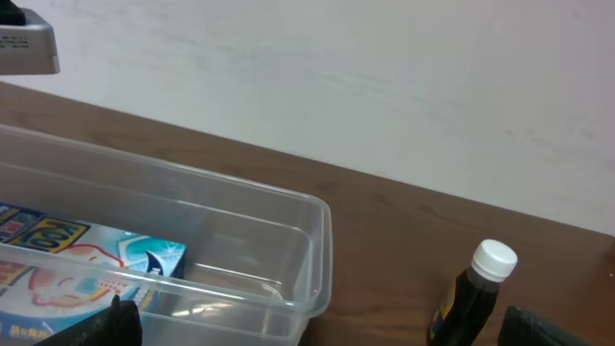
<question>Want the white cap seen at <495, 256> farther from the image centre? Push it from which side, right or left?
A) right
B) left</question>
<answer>B</answer>
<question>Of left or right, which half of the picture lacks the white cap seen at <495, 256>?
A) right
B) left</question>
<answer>B</answer>
